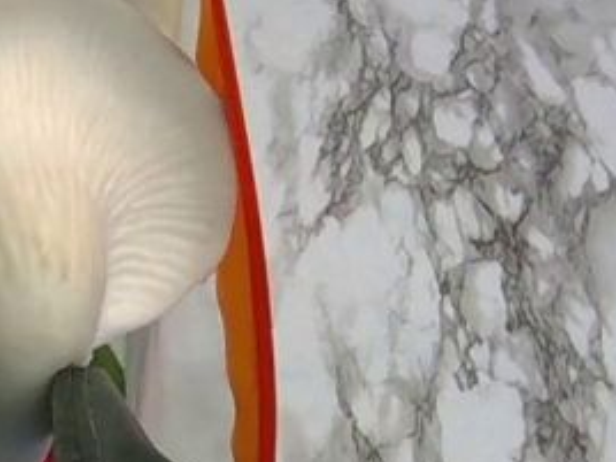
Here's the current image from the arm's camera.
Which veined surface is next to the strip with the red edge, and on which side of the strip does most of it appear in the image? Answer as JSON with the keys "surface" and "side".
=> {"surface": "white and grey marble-patterned surface", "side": "right"}
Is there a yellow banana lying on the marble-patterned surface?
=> No, there isn't one.
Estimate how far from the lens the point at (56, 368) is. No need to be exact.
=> Roughly 135 millimetres
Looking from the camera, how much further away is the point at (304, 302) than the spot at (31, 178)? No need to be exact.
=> Roughly 289 millimetres
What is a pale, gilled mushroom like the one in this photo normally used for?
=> Cooking and eating
